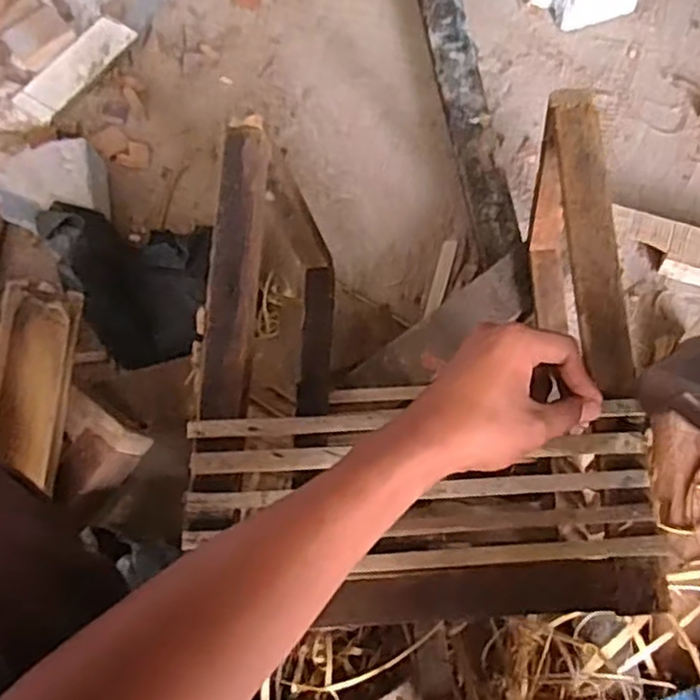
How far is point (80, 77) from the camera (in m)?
0.94
